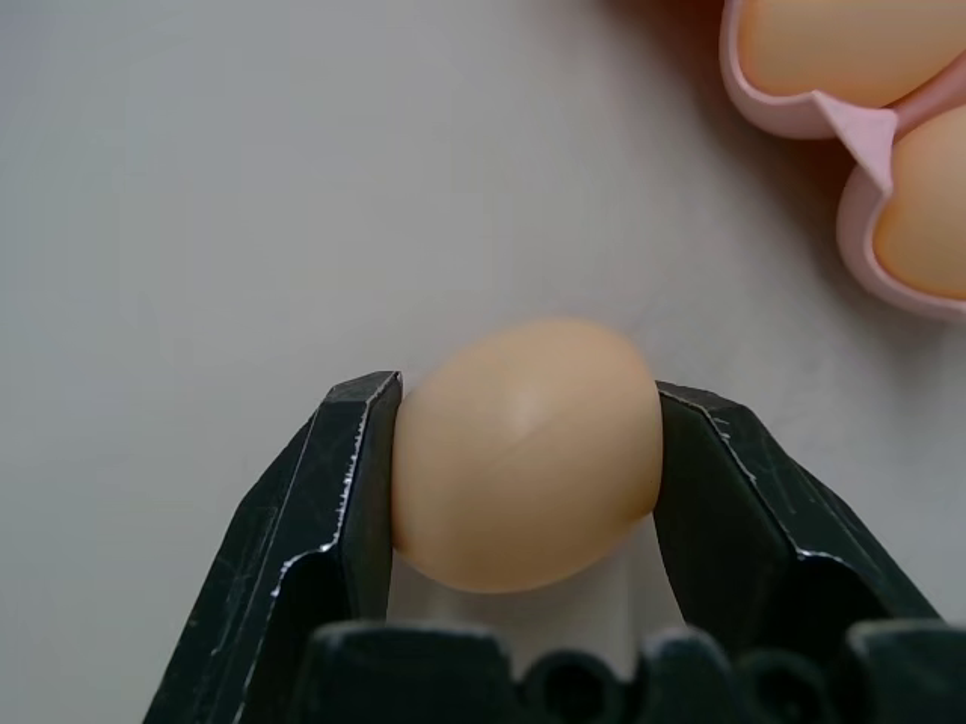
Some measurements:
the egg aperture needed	38mm.
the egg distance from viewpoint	76mm.
